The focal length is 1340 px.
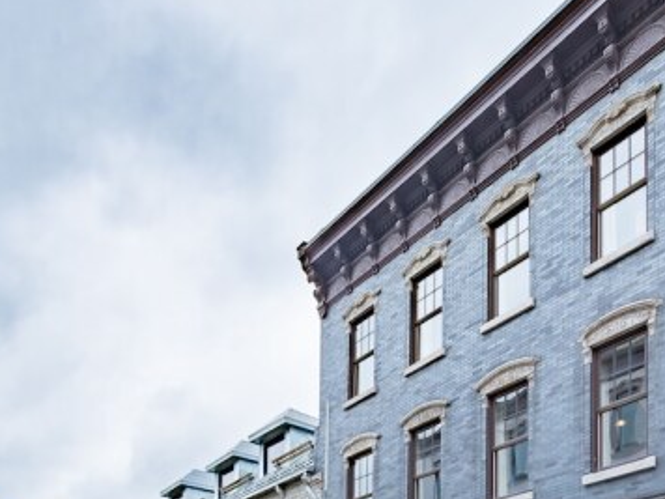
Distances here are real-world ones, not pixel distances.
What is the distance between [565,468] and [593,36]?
595cm

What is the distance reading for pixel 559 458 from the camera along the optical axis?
1843cm

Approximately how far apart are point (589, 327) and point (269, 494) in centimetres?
1346

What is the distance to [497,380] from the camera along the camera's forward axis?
20400 mm

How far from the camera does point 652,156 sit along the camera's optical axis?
1731 centimetres

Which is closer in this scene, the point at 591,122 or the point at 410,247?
the point at 591,122

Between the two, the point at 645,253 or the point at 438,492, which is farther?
the point at 438,492

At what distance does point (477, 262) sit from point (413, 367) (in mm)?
2579

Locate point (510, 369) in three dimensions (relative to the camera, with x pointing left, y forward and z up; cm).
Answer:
(-267, 2007, -179)

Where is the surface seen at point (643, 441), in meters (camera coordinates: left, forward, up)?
(-3.92, 16.84, -2.42)

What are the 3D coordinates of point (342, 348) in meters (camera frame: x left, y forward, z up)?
(-0.21, 26.86, -1.98)

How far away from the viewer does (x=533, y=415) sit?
63.4 ft

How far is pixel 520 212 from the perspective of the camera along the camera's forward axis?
68.3 ft

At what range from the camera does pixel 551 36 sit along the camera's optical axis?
19201 millimetres

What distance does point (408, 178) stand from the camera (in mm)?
23698

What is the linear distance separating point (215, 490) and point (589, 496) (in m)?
19.1

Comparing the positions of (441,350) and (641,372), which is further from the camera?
(441,350)

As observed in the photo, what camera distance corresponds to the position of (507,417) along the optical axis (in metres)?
20.3

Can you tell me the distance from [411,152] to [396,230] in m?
1.94

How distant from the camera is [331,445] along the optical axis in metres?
26.7

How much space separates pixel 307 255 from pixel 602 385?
1104 cm
